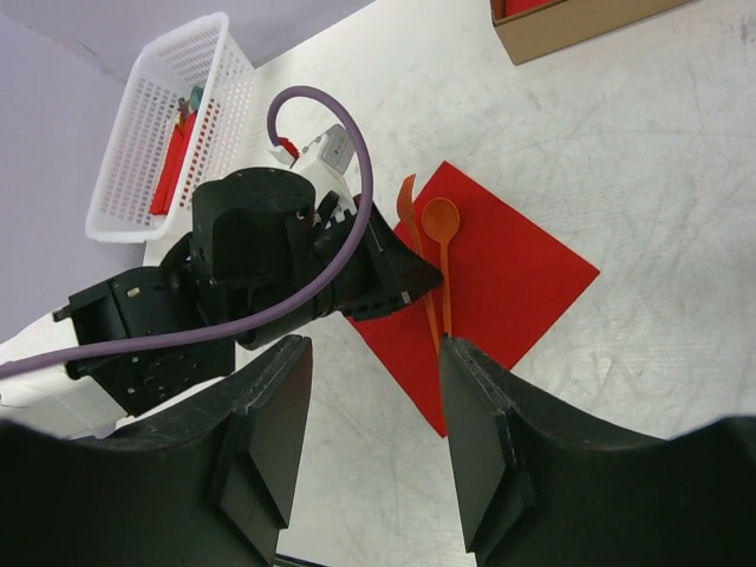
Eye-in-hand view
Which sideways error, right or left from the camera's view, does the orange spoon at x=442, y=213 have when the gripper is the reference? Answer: right
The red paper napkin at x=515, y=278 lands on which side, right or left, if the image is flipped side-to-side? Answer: left
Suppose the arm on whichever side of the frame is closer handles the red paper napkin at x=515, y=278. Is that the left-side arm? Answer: no
